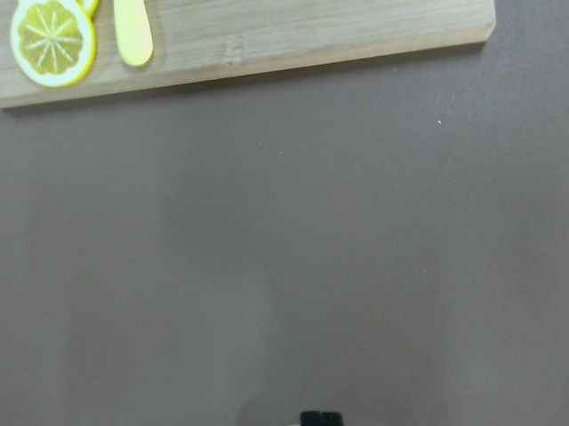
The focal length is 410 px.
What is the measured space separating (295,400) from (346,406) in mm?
29

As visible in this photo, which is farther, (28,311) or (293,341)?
(28,311)

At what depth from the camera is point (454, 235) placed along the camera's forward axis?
0.750 feet

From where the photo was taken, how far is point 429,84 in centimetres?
23.6

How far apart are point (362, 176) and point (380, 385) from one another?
0.12 m

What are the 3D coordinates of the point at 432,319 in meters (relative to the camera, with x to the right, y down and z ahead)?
(0.081, 0.060, 0.228)

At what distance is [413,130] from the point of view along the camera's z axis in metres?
0.24

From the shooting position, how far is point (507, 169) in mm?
225

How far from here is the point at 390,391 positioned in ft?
0.76

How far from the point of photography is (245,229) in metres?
0.25

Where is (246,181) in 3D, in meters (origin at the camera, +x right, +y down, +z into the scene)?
(-0.024, -0.019, 0.256)

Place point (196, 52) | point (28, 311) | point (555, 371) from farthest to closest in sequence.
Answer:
1. point (28, 311)
2. point (196, 52)
3. point (555, 371)

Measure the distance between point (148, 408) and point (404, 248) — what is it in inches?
7.39

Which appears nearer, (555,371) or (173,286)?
(555,371)

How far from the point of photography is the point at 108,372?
0.879 feet

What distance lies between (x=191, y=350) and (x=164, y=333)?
2.1 cm

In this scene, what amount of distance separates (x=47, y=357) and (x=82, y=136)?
0.501 ft

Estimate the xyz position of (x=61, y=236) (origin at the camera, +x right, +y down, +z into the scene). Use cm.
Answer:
(-15.3, 1.7, 28.2)

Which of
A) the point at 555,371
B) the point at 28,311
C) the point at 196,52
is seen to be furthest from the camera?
the point at 28,311

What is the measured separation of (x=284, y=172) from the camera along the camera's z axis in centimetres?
25.1

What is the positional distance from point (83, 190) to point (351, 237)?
0.18 metres

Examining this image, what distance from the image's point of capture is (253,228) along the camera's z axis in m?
0.25
